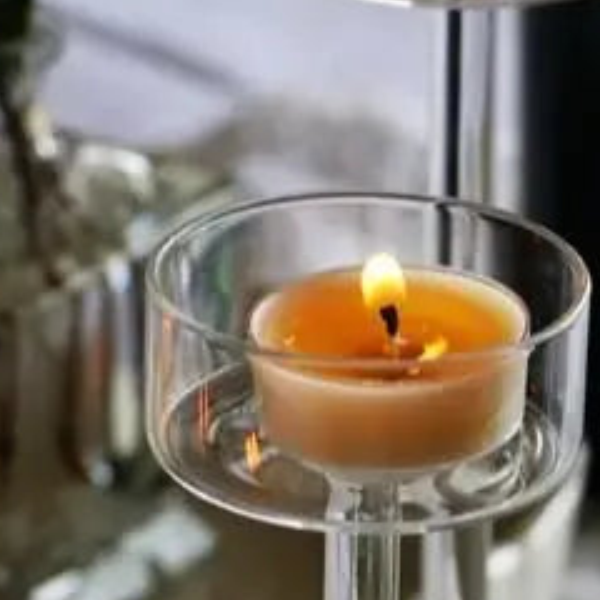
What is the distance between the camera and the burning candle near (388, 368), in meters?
0.687 meters.

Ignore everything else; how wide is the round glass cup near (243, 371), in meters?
0.061 meters.

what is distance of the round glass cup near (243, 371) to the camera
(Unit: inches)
27.8 inches.

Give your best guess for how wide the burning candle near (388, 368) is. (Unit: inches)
1.5 inches.

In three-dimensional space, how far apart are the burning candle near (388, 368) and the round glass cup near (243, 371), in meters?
0.028 meters.

